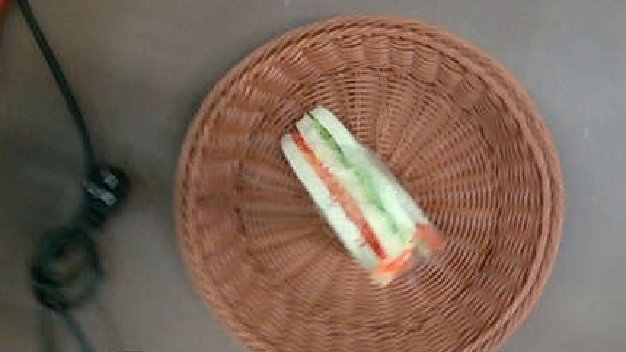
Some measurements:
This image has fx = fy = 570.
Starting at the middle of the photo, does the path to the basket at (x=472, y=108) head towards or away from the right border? towards
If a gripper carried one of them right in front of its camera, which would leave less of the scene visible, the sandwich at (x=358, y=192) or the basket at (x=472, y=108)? the basket
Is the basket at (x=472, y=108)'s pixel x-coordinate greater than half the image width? yes
